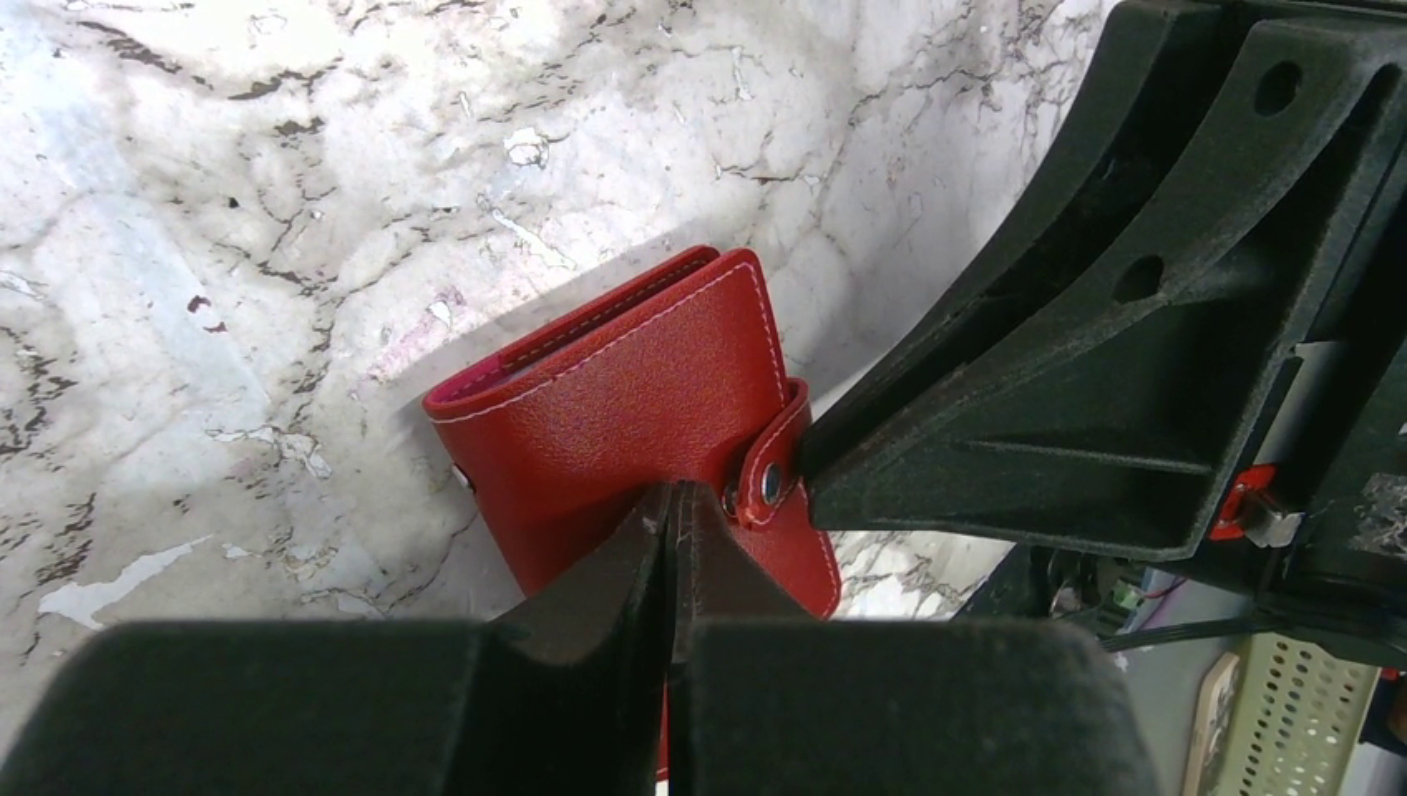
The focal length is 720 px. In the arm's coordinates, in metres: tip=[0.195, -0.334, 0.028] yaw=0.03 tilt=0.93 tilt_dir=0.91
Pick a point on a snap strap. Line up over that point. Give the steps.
Snap strap: pixel (780, 473)
Where the gripper would land: (622, 475)
Gap right in the image ≈ 0.031 m
Gap up in the image ≈ -0.001 m
Image right, in the arm's axes = (cos(yaw), sin(yaw)) = (cos(0.03), sin(0.03)) = (1.000, 0.030)
Image up, in the arm's axes = (-sin(yaw), cos(yaw)) = (-0.030, 1.000)
Move = gap right · image right + gap up · image up = 0.031 · (1.000, 0.030) + (-0.001) · (-0.030, 1.000) = (0.031, 0.000) m
Goal = tip + move = (0.195, -0.334) + (0.031, 0.000) = (0.226, -0.334) m
Length of the move = √(0.031² + 0.000²) = 0.031 m
Lined up to begin with (within 0.02 m)? 0.031 ≥ 0.02, so no
